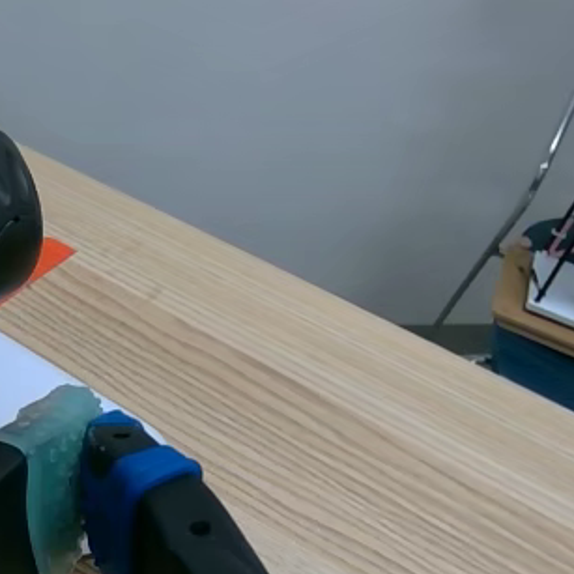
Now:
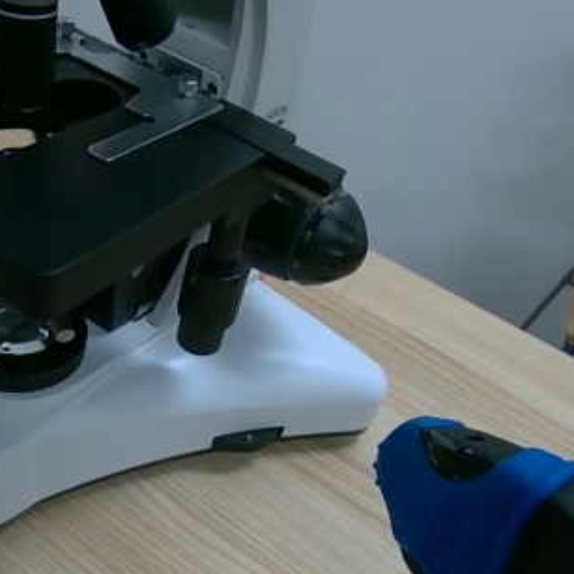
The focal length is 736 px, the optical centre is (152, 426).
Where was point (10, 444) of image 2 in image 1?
out of view
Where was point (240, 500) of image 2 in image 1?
out of view
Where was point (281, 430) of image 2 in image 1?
out of view
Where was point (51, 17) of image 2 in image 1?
out of view
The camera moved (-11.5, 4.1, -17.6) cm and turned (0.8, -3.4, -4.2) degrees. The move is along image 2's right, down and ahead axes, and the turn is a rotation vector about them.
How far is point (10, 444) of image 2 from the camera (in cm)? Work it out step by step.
In image 1: out of view, so can't triangulate
Depth by eye ≈ 31.8 cm
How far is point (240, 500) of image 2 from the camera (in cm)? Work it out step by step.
In image 1: out of view, so can't triangulate
Depth by eye ≈ 39.7 cm
